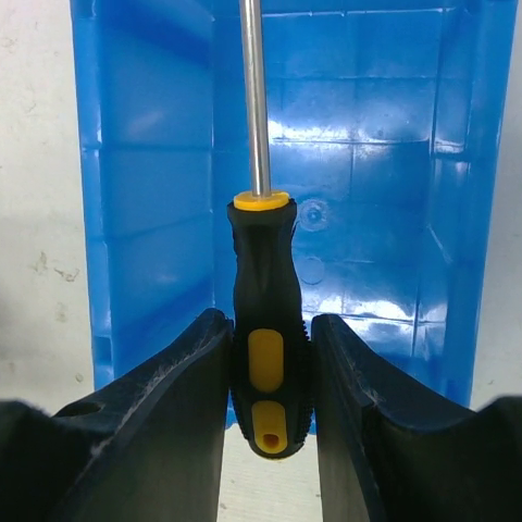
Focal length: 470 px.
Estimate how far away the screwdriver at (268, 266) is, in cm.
13.2
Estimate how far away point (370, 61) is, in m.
0.25
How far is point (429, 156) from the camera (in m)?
0.26
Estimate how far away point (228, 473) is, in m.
0.33
